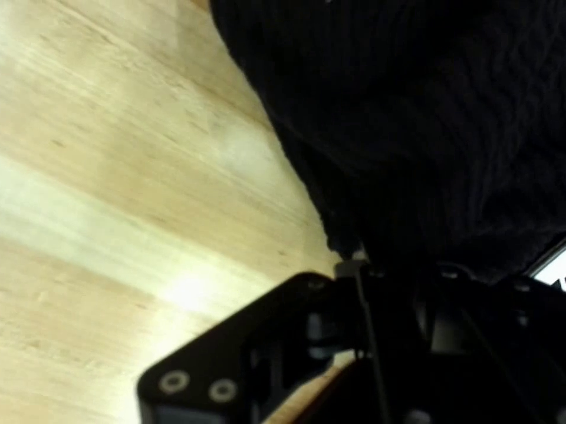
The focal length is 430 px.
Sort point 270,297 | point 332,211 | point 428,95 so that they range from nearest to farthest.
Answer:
point 270,297
point 428,95
point 332,211

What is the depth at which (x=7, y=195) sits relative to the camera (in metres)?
0.162

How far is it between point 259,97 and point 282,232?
0.059 metres

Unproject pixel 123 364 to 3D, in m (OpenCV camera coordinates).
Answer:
(-0.067, 0.065, 0.188)

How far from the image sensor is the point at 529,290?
0.115 meters

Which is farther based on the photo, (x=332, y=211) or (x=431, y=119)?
(x=332, y=211)

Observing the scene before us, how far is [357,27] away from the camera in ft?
0.491

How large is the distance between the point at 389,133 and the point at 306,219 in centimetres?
6.1

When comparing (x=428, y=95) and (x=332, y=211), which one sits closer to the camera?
(x=428, y=95)

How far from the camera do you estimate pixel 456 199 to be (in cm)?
15.0

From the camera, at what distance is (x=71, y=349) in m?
0.181

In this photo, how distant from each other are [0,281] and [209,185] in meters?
0.084

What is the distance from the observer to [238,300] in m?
0.195

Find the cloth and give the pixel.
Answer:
[454,118]

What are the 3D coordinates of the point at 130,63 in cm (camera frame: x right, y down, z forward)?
(-5.5, -5.4, 16.2)

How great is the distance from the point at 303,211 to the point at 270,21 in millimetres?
80

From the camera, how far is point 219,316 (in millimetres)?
194

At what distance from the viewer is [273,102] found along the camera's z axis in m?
0.160
